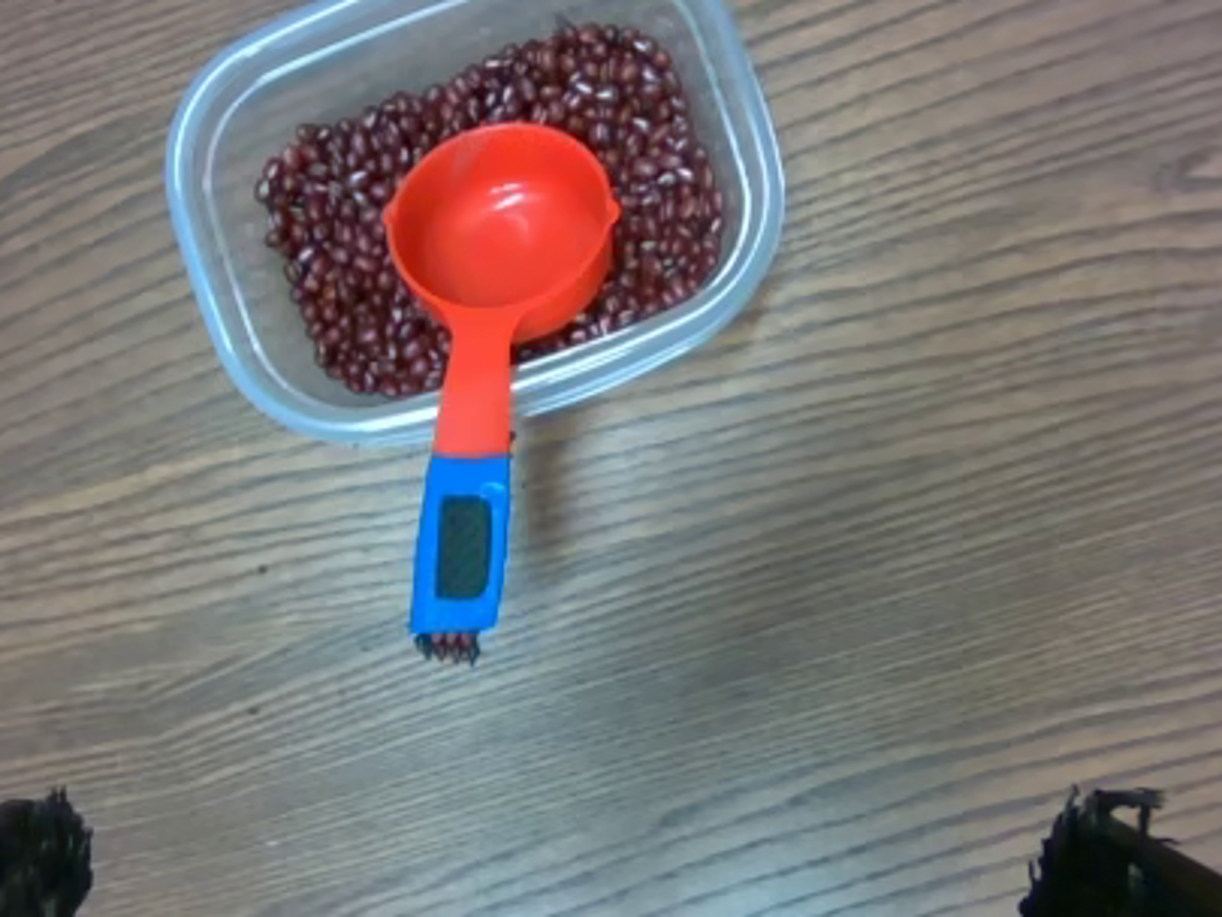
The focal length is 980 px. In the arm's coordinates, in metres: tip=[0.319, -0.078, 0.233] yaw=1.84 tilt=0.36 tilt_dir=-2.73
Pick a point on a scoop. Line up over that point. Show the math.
Scoop: at (499, 215)
Going straight down, the gripper lands at: (611, 546)
Offset right in the picture ≈ -0.033 m
Offset up in the picture ≈ 0.105 m
Picture right, in the arm's axes = (cos(yaw), sin(yaw)) = (cos(1.84), sin(1.84)) = (-0.266, 0.964)
Picture up, in the arm's axes = (-sin(yaw), cos(yaw)) = (-0.964, -0.266)
Move = offset right × picture right + offset up × picture up = -0.033 × (-0.266, 0.964) + 0.105 × (-0.964, -0.266) = (-0.092, -0.060) m
Target = tip + move = (0.319, -0.078) + (-0.092, -0.060) = (0.227, -0.138) m
Distance to move = √((-0.092)² + (-0.060)²) = 0.110 m
Lined up before moving (within 0.02 m)? 0.110 ≥ 0.02, so no
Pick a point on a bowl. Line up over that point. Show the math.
Bowl: at (432, 16)
Going straight down, the gripper lands at: (611, 546)
Offset right in the picture ≈ -0.049 m
Offset up in the picture ≈ 0.154 m
Picture right, in the arm's axes = (cos(yaw), sin(yaw)) = (cos(1.84), sin(1.84)) = (-0.266, 0.964)
Picture up, in the arm's axes = (-sin(yaw), cos(yaw)) = (-0.964, -0.266)
Move = offset right × picture right + offset up × picture up = -0.049 × (-0.266, 0.964) + 0.154 × (-0.964, -0.266) = (-0.135, -0.088) m
Target = tip + move = (0.319, -0.078) + (-0.135, -0.088) = (0.184, -0.166) m
Distance to move = √((-0.135)² + (-0.088)²) = 0.161 m
Lined up before moving (within 0.02 m)? 0.161 ≥ 0.02, so no
